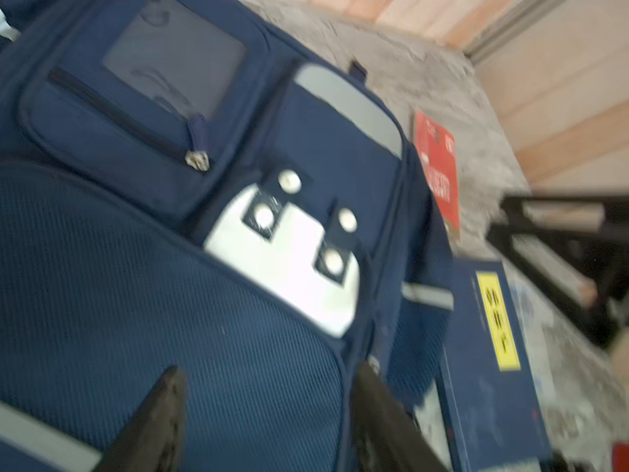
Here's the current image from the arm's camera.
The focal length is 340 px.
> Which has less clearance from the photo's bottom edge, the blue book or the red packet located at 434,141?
the blue book
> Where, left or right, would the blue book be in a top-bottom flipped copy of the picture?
right
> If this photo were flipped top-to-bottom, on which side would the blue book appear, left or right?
right
